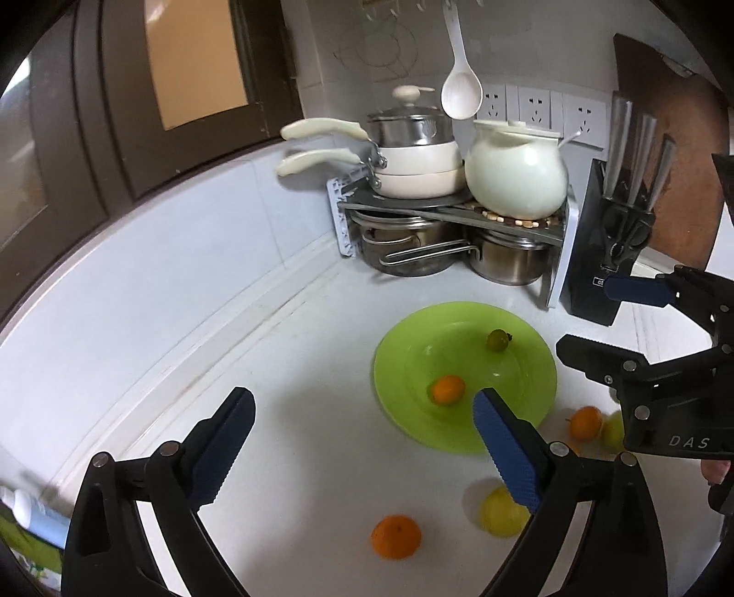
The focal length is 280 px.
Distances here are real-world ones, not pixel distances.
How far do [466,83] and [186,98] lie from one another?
43.8cm

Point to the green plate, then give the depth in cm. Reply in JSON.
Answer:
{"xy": [528, 404], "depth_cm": 26.0}

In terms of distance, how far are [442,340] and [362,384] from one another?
0.394ft

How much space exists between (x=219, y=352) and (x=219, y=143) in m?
0.338

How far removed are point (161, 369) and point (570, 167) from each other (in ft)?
2.494

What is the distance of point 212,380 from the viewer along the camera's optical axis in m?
0.368

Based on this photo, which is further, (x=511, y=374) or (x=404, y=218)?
(x=404, y=218)

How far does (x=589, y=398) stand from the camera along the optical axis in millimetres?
253

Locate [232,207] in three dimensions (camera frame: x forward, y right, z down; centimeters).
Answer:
(36.0, -19.1, -15.0)

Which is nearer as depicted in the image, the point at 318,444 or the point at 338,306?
the point at 318,444

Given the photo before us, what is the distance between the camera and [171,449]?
0.206ft

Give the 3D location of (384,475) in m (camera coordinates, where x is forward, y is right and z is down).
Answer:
(0.246, 0.020, 0.162)

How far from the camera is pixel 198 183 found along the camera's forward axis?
30.5 cm

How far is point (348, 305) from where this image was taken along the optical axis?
1.505 feet

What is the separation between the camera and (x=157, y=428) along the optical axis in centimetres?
30.5

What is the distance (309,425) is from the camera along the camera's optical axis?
30.2 centimetres

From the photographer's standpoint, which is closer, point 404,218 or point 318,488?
point 318,488

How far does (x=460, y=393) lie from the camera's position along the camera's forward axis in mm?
279
